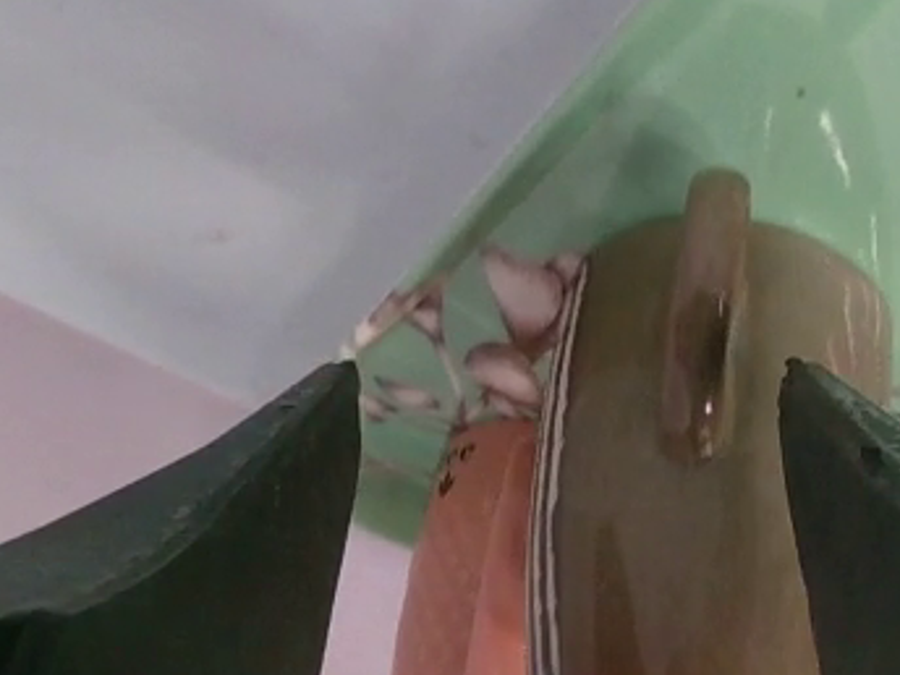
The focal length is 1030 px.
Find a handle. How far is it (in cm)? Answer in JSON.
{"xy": [707, 289], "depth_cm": 16.0}
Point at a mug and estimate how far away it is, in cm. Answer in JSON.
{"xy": [671, 647], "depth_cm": 14.8}
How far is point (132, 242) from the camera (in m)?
0.238
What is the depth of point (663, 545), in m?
0.155
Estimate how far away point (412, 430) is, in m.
0.275
